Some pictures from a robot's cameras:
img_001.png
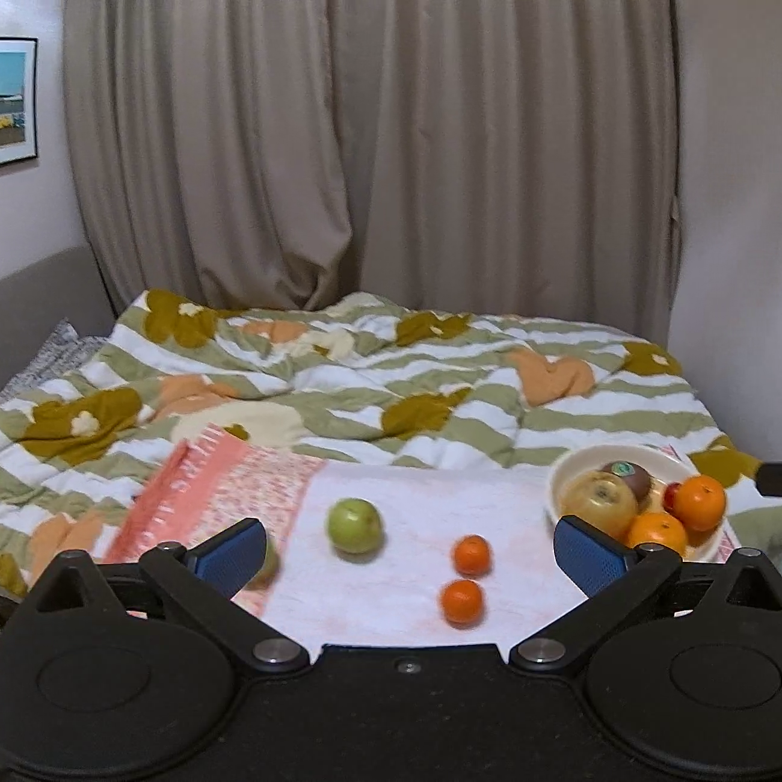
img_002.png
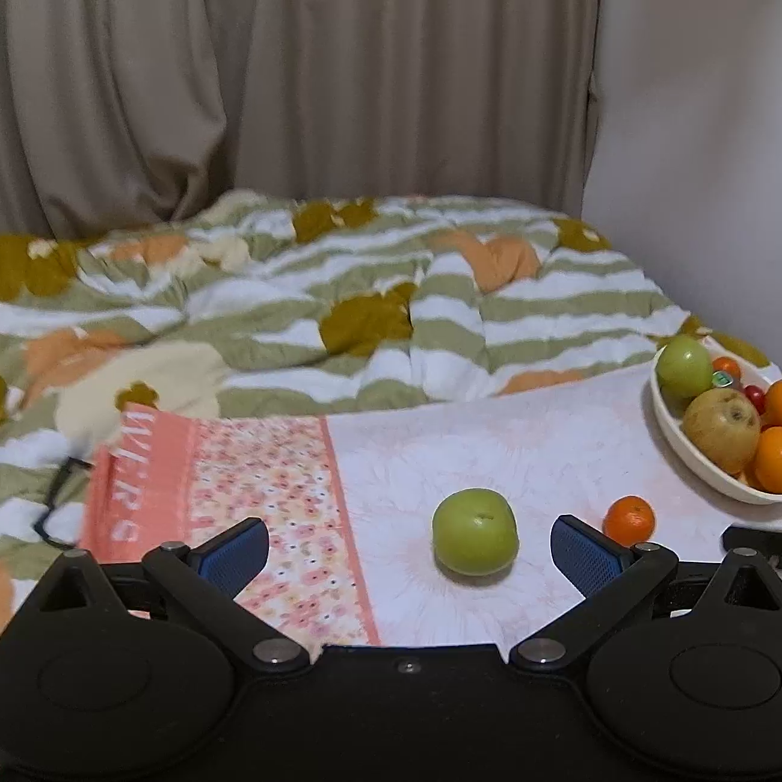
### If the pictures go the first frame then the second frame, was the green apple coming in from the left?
yes

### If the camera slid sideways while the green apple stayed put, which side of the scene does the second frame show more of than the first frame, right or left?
left

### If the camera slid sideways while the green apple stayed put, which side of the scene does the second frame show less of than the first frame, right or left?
right

